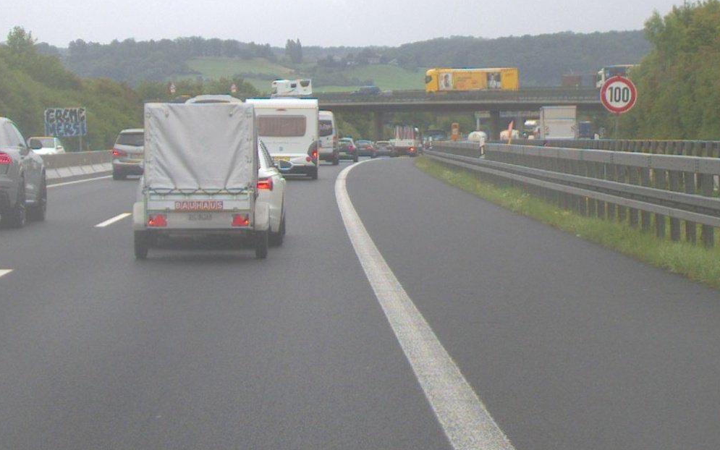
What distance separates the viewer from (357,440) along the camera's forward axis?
12124 millimetres

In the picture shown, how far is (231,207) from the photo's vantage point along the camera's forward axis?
27506 millimetres

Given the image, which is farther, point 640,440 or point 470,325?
point 470,325

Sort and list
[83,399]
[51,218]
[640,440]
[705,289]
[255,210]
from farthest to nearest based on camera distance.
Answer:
[51,218]
[255,210]
[705,289]
[83,399]
[640,440]

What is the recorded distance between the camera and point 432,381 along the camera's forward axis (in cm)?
1484

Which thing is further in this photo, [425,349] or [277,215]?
[277,215]

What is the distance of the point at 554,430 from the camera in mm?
12706

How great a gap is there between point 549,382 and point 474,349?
226cm

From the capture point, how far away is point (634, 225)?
115ft

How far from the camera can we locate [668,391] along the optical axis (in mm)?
14492

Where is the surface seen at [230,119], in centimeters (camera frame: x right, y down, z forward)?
(-144, -117, 2755)

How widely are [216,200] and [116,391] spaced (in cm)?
1334

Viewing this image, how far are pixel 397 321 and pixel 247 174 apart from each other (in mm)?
8114

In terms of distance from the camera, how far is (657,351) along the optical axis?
674 inches

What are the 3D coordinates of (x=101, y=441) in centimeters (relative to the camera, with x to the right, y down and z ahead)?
(-125, 105, 1204)

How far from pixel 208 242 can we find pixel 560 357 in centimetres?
1136

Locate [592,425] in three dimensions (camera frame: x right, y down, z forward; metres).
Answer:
(1.21, 1.03, 12.99)

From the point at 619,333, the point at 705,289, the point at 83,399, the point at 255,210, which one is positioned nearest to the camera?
the point at 83,399

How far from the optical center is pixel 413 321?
63.9 feet

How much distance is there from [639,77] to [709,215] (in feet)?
73.4

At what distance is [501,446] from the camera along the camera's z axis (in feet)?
39.1

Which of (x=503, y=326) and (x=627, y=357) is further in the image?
(x=503, y=326)

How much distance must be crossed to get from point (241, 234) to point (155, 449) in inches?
661
